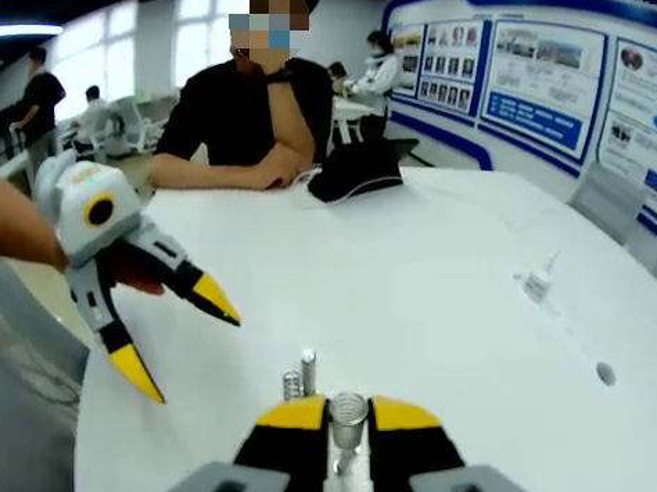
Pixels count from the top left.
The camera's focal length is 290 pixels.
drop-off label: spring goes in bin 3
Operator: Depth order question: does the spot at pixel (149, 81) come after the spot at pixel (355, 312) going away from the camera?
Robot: Yep
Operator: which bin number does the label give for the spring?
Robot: bin 3
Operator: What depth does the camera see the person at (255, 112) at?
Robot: Around 64.6 cm
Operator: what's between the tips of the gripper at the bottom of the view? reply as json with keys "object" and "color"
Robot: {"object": "small metal cylindrical part", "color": "silver"}
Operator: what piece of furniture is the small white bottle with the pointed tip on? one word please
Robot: table
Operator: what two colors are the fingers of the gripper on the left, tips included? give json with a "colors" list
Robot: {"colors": ["black", "yellow"]}
